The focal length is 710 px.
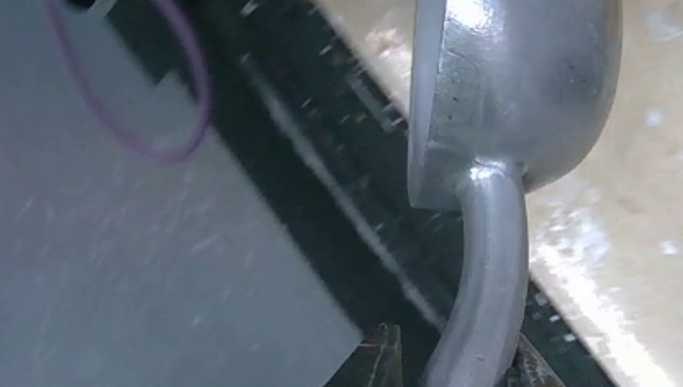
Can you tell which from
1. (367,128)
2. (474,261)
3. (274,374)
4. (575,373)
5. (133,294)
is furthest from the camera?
(133,294)

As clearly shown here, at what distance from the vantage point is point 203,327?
20.39 inches

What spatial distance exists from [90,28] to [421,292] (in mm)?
309

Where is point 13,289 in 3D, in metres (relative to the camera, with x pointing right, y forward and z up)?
(-0.259, 0.613, -0.079)

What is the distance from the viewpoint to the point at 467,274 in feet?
0.414

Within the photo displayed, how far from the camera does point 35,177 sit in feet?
1.939

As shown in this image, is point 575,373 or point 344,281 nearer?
point 575,373

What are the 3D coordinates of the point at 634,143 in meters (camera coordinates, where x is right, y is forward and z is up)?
(0.158, 0.367, 0.028)

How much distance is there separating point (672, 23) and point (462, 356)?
307 millimetres

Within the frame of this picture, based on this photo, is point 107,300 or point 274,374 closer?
point 274,374

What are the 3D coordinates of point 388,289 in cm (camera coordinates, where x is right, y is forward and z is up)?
(3.0, 44.1, -6.0)

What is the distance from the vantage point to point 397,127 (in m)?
0.438

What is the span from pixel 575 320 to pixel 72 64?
40.3cm

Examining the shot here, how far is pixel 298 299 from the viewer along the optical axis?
47.5 centimetres

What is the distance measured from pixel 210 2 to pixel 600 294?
31.4 cm

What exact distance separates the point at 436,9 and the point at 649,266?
288 millimetres

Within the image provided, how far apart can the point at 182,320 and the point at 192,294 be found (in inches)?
0.88

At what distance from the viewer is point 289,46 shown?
47.2 cm

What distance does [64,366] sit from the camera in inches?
23.29

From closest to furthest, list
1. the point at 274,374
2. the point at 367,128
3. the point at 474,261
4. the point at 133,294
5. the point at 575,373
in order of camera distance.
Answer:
the point at 474,261
the point at 575,373
the point at 367,128
the point at 274,374
the point at 133,294

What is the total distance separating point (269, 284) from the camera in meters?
0.487

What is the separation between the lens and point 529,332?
0.401 meters
